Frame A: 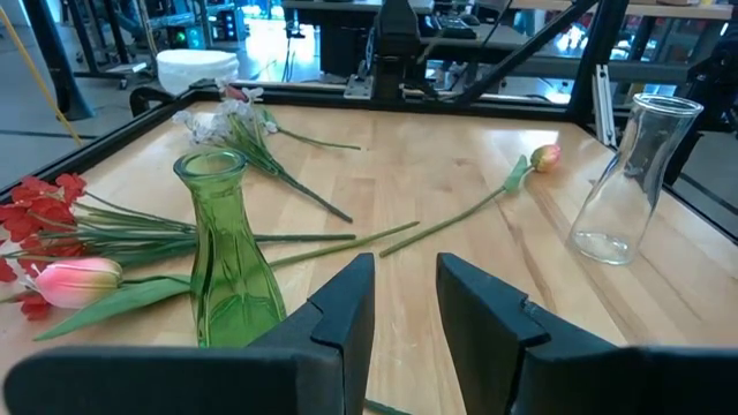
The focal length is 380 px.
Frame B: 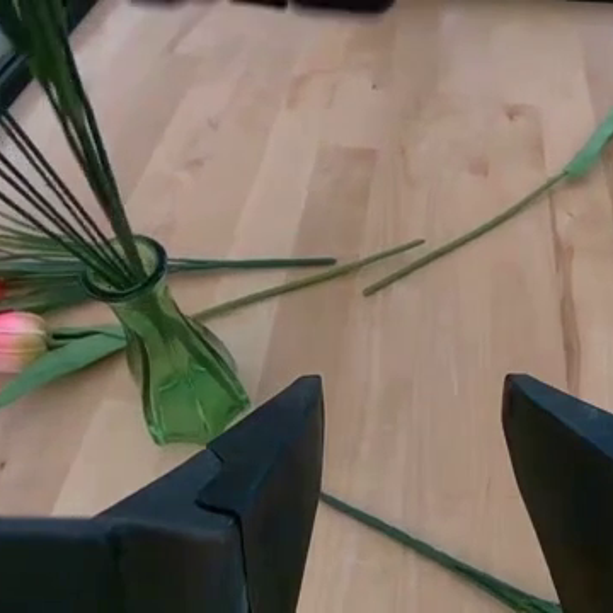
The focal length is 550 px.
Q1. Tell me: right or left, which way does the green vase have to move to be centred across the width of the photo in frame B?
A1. right

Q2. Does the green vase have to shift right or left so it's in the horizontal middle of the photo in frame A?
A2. right

